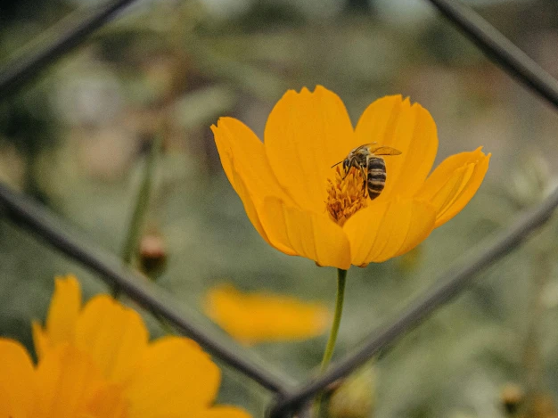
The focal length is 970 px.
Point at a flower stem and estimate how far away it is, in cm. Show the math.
Location: (332, 331)
Opposite edges: (316, 416), (345, 270)
Size in pixels = sqrt((345 - 316)^2 + (416 - 270)^2) = 149 px
True size ≈ 2.7 cm
Distance from the camera = focal length * true size / size in pixels = 970 * 2.7 / 149 = 17.6 cm
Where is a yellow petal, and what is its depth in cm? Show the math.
Location: (307, 143)
Opposite edges: (302, 209), (317, 86)
Size in pixels = sqrt((317 - 302)^2 + (209 - 86)^2) = 124 px
True size ≈ 2.4 cm
Distance from the camera = focal length * true size / size in pixels = 970 * 2.4 / 124 = 18.8 cm
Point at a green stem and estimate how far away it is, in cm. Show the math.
Location: (140, 206)
Opposite edges: (115, 297), (161, 131)
Size in pixels = sqrt((161 - 115)^2 + (297 - 131)^2) = 172 px
True size ≈ 4.2 cm
Distance from the camera = focal length * true size / size in pixels = 970 * 4.2 / 172 = 23.7 cm
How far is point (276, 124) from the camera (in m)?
0.184
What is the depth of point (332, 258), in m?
0.173
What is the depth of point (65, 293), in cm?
19.7
